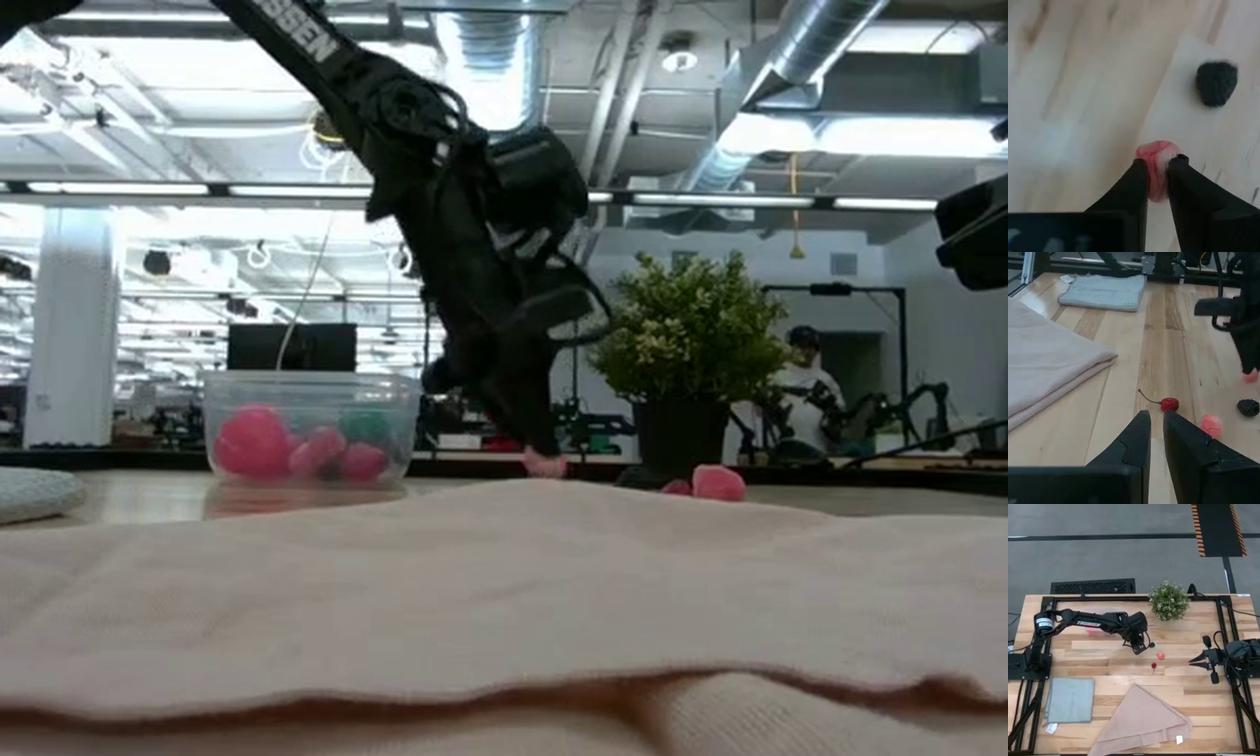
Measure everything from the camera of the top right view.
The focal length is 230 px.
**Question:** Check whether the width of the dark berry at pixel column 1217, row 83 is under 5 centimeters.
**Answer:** Yes

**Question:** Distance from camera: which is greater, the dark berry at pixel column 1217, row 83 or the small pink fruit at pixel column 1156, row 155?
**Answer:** The dark berry is farther.

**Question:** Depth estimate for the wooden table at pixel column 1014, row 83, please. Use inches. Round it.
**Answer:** Estimated at 5 inches.

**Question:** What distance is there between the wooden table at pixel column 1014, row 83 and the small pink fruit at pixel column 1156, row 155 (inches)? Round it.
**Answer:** I get 4 inches.

